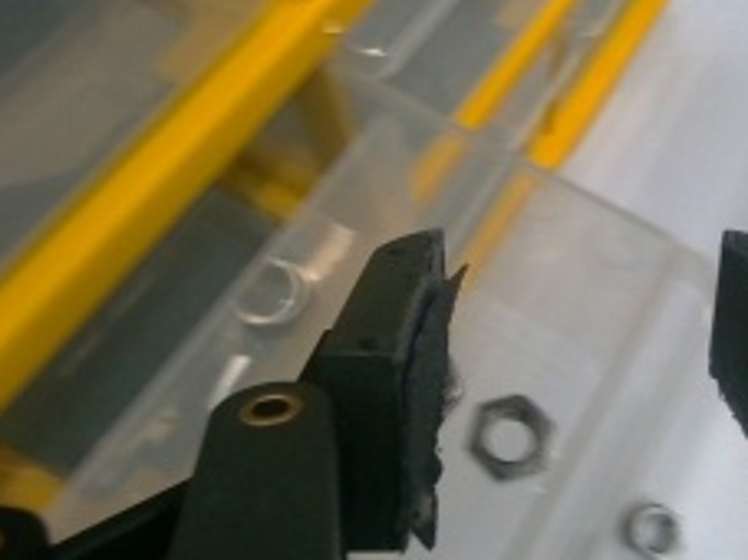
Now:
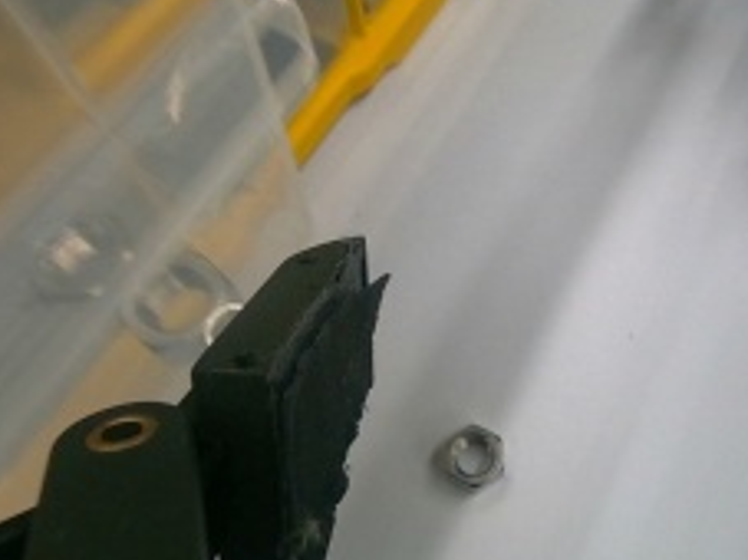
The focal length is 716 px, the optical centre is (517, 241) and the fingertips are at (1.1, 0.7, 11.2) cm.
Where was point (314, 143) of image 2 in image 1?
[501, 235]
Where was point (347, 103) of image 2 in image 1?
[530, 194]
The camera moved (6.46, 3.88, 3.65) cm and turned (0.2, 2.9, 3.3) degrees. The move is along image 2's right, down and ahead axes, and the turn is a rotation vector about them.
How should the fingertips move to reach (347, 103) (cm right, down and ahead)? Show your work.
In image 1: (530, 194)
Lens distortion: small
With the camera's turn undone = (530, 194) rotated by (-0.2, -2.9, -3.3) degrees = (491, 197)
Shift in x = 491 - 347 = 144 px
Pixels from centre = 491 - 517 = -26 px
Depth = (focal length × move right - pixels from centre × move ahead) / shift = (716 × 6.46 - (-26) × 3.65) / 144 = (4625.36 - (-94.9)) / 144 = 4720.26 / 144 = 32.8 cm
Right of the camera = (x - centre x) × depth / focal length = (347 - 517) × 32.8 / 716 = -7.8 cm
Down from the camera = (y - centre y) × depth / focal length = (103 - 241) × 32.8 / 716 = -6.3 cm
From the fingertips = (right, down, depth) - fingertips = (-7.8, -6.3, 32.8) - (1.1, 0.7, 11.2) = (-8.9, -7.0, 21.6) cm
Would closing now pinch that exact spot? no
